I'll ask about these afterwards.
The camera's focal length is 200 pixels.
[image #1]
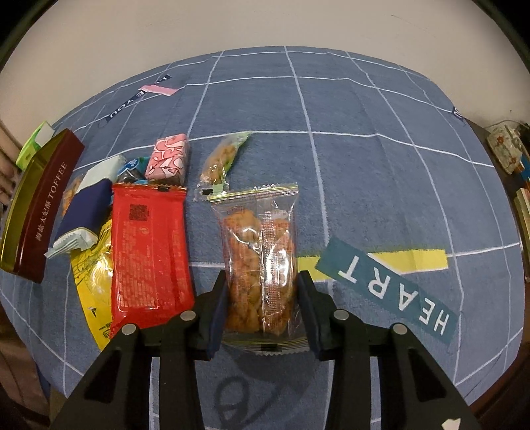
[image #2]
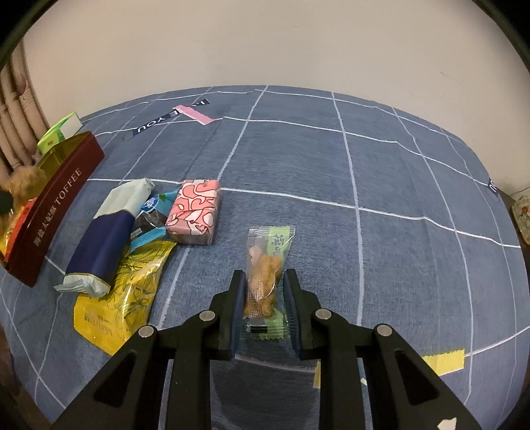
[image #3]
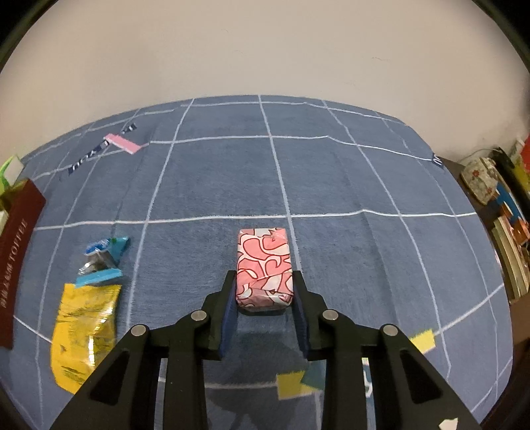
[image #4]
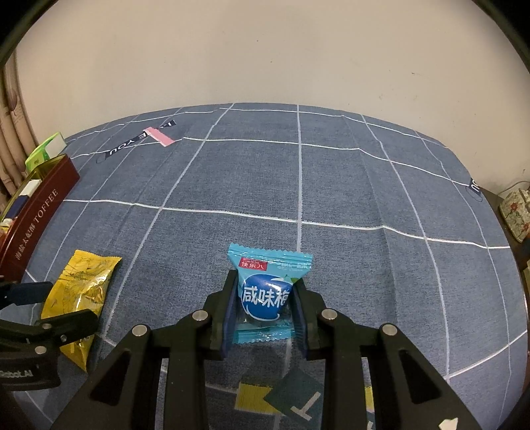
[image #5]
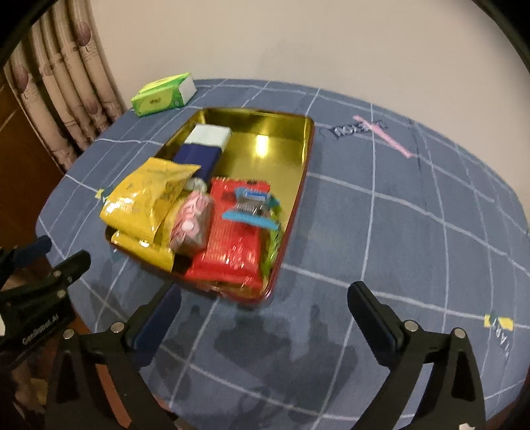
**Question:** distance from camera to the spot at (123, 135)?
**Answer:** 351 mm

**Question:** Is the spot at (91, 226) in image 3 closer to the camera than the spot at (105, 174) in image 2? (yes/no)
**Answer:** yes

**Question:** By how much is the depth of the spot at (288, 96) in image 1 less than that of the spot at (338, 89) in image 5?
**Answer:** 171 mm

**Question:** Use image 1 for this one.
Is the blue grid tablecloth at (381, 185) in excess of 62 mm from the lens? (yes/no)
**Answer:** yes

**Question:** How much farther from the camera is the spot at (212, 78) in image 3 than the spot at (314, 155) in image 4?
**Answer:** 79 mm

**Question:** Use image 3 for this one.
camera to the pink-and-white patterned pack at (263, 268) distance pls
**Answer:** 111 mm

